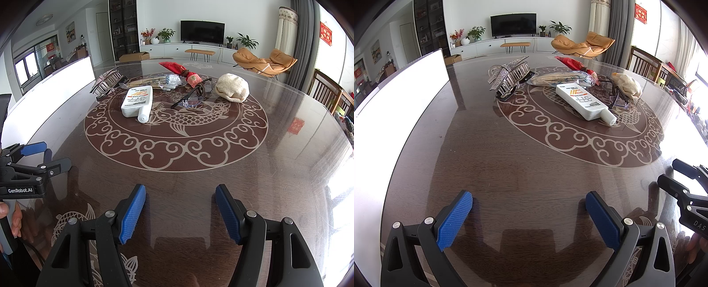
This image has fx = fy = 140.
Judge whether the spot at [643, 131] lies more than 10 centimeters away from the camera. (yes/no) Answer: Yes
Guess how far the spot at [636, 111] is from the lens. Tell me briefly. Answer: 19.5 centimeters.
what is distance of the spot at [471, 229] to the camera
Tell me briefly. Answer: Close to 9.3 centimeters.
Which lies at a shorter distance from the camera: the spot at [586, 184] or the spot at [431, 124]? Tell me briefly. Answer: The spot at [586, 184] is in front.
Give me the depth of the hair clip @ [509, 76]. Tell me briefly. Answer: 18.2 centimeters or so.
